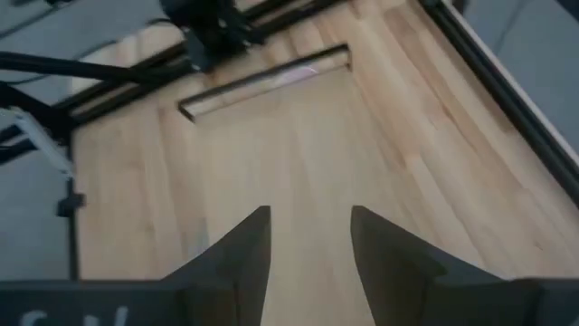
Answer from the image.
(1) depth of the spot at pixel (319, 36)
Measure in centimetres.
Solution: around 54.1 cm
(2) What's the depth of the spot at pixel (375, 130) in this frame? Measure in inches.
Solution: around 17.9 in
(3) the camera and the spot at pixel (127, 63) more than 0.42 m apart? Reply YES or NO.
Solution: YES
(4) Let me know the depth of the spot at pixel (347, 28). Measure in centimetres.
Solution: around 53.2 cm
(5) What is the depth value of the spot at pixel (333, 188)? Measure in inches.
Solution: around 11.6 in
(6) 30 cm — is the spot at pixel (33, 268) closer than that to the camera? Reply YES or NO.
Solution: NO
